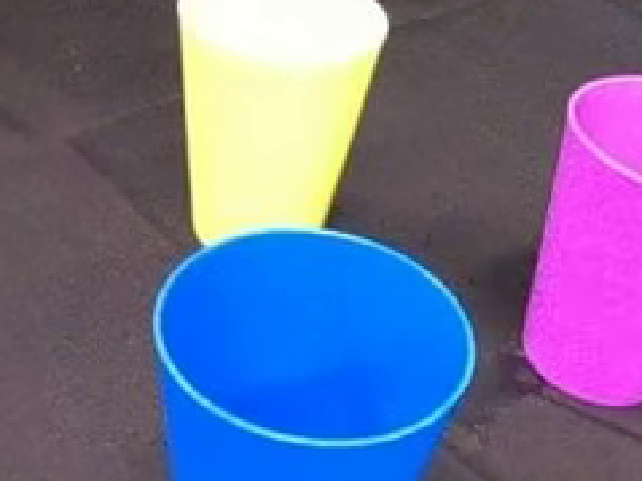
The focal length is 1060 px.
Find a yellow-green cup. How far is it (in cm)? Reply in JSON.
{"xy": [315, 33], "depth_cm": 34.1}
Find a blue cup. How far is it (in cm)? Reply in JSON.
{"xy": [315, 353], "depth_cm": 25.3}
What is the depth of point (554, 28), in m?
0.519
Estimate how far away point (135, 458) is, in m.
0.286
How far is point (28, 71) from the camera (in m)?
0.444
